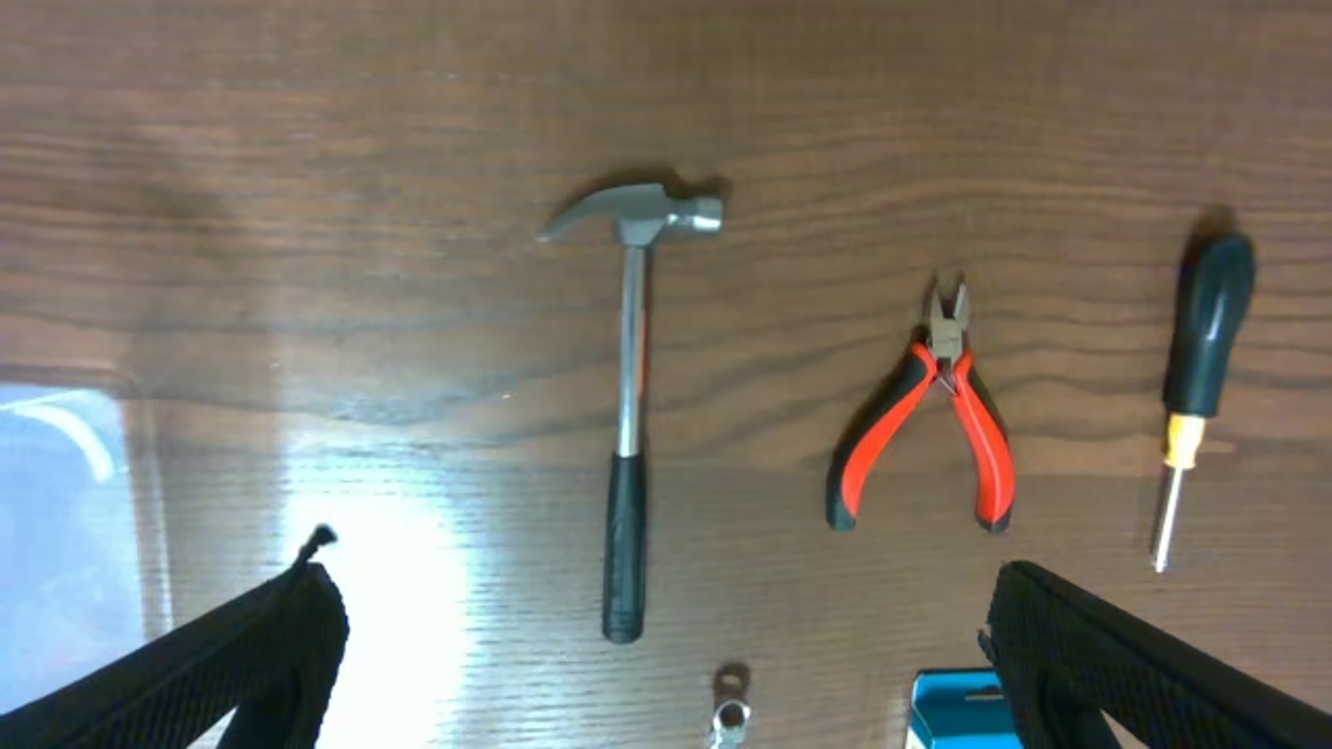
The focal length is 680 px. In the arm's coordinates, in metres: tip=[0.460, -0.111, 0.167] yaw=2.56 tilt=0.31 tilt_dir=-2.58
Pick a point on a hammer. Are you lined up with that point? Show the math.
Hammer: pixel (629, 419)
Where the gripper would land: (603, 394)
Gap right in the picture ~ 0.010 m
Gap up in the picture ~ -0.009 m
Picture right, in the arm's axes = (cos(yaw), sin(yaw)) = (cos(2.56), sin(2.56)) = (-0.836, 0.549)
Picture up, in the arm's axes = (-sin(yaw), cos(yaw)) = (-0.549, -0.836)
Move = gap right * picture right + gap up * picture up = 0.010 * (-0.836, 0.549) + (-0.009) * (-0.549, -0.836) = (-0.003, 0.013) m
Goal = tip + move = (0.460, -0.111) + (-0.003, 0.013) = (0.457, -0.098) m
Distance to move = sqrt((-0.003)**2 + 0.013**2) = 0.013 m
Lined up (within 0.02 m)? 0.013 < 0.02, so yes
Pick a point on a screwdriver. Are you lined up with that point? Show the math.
Screwdriver: pixel (1197, 375)
Where the gripper would land: (603, 394)
Gap right in the picture ~ 0.246 m
Gap up in the picture ~ 0.006 m
Picture right, in the arm's axes = (cos(yaw), sin(yaw)) = (cos(2.56), sin(2.56)) = (-0.836, 0.549)
Picture up, in the arm's axes = (-sin(yaw), cos(yaw)) = (-0.549, -0.836)
Move = gap right * picture right + gap up * picture up = 0.246 * (-0.836, 0.549) + 0.006 * (-0.549, -0.836) = (-0.209, 0.130) m
Goal = tip + move = (0.460, -0.111) + (-0.209, 0.130) = (0.251, 0.019) m
Distance to move = sqrt((-0.209)**2 + 0.130**2) = 0.246 m
Lined up (within 0.02 m)? 0.246 >= 0.02, so no
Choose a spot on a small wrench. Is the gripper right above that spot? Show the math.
Small wrench: pixel (727, 716)
Where the gripper would land: (603, 394)
Gap right in the picture ~ 0.054 m
Gap up in the picture ~ -0.148 m
Picture right, in the arm's axes = (cos(yaw), sin(yaw)) = (cos(2.56), sin(2.56)) = (-0.836, 0.549)
Picture up, in the arm's axes = (-sin(yaw), cos(yaw)) = (-0.549, -0.836)
Move = gap right * picture right + gap up * picture up = 0.054 * (-0.836, 0.549) + (-0.148) * (-0.549, -0.836) = (0.036, 0.153) m
Goal = tip + move = (0.460, -0.111) + (0.036, 0.153) = (0.496, 0.042) m
Distance to move = sqrt(0.036**2 + 0.153**2) = 0.157 m
Lined up (within 0.02 m)? 0.157 >= 0.02, so no
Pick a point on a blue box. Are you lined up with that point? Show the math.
Blue box: pixel (958, 714)
Where the gripper would land: (603, 394)
Gap right in the picture ~ 0.158 m
Gap up in the picture ~ -0.149 m
Picture right, in the arm's axes = (cos(yaw), sin(yaw)) = (cos(2.56), sin(2.56)) = (-0.836, 0.549)
Picture up, in the arm's axes = (-sin(yaw), cos(yaw)) = (-0.549, -0.836)
Move = gap right * picture right + gap up * picture up = 0.158 * (-0.836, 0.549) + (-0.149) * (-0.549, -0.836) = (-0.050, 0.211) m
Goal = tip + move = (0.460, -0.111) + (-0.050, 0.211) = (0.410, 0.100) m
Distance to move = sqrt((-0.050)**2 + 0.211**2) = 0.217 m
Lined up (within 0.02 m)? 0.217 >= 0.02, so no
